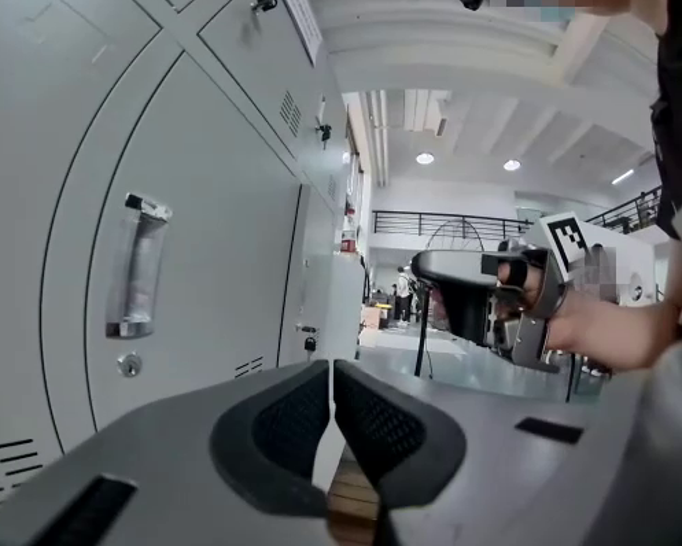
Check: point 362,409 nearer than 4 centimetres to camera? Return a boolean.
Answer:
false
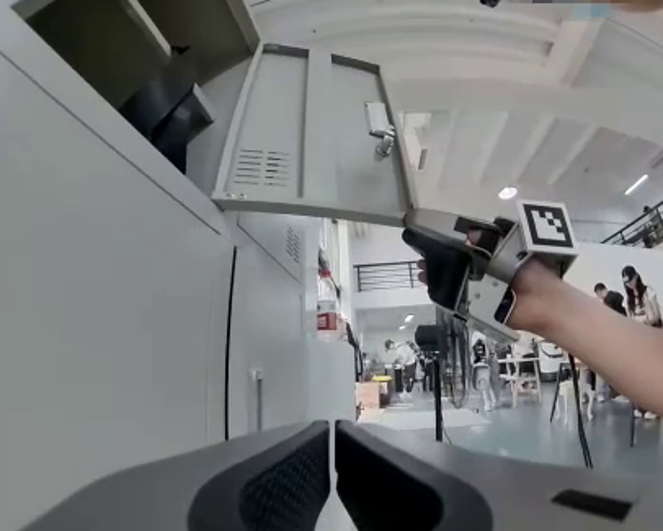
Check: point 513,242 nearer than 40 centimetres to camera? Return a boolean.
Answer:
true
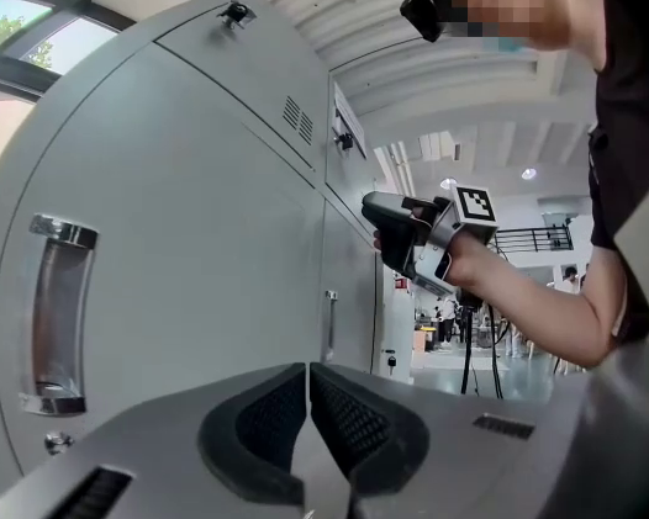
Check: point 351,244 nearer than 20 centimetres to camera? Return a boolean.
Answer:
false
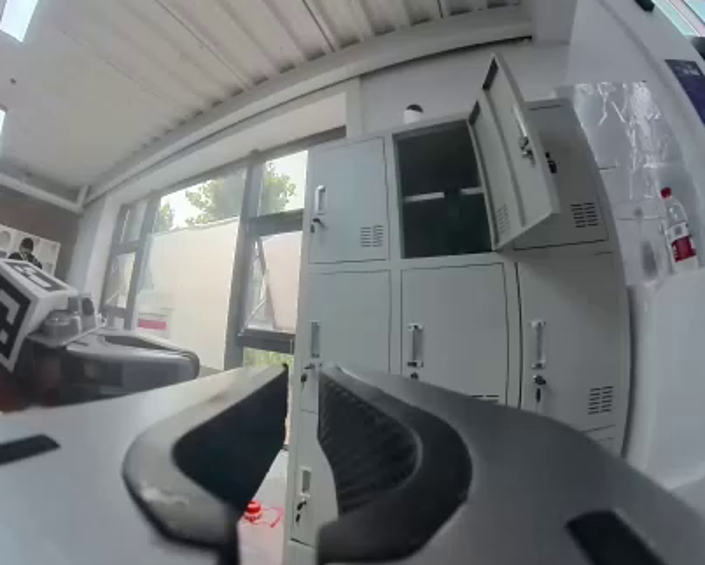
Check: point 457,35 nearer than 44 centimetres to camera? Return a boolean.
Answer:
false
